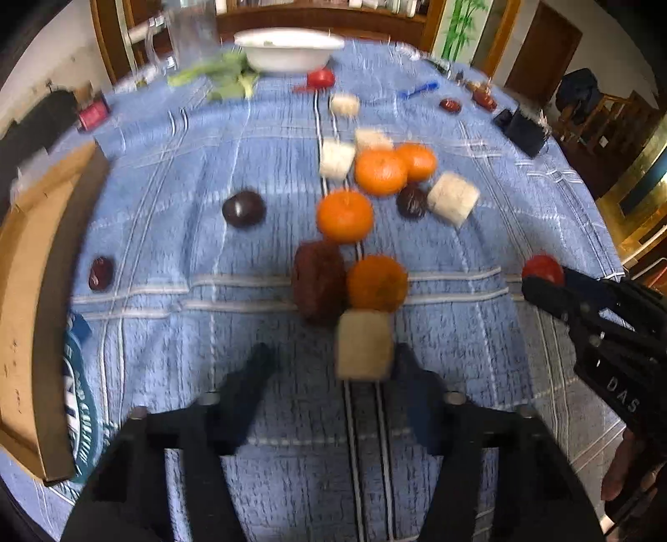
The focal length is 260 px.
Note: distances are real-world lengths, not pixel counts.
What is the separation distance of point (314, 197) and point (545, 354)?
20.2 cm

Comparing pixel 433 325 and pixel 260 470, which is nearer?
pixel 260 470

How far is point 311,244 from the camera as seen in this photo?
12.9cm

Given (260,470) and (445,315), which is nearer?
(260,470)

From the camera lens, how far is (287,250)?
15.0cm

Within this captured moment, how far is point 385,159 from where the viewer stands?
0.153m

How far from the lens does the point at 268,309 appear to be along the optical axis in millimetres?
134

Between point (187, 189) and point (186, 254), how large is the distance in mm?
62

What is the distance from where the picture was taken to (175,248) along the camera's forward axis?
14.4 centimetres

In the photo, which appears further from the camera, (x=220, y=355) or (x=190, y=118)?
(x=190, y=118)

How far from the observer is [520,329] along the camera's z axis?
0.451 feet

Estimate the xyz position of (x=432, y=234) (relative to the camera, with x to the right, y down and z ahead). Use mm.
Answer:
(69, -31, 164)

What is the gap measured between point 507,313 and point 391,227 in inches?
3.91

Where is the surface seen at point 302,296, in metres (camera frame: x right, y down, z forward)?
(-0.014, 0.008, 0.121)

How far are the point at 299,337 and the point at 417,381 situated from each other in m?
0.065

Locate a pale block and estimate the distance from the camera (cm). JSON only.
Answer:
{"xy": [363, 349], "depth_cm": 10.8}

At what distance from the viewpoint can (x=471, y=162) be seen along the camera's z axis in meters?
0.207

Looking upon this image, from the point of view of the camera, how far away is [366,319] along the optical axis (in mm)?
112
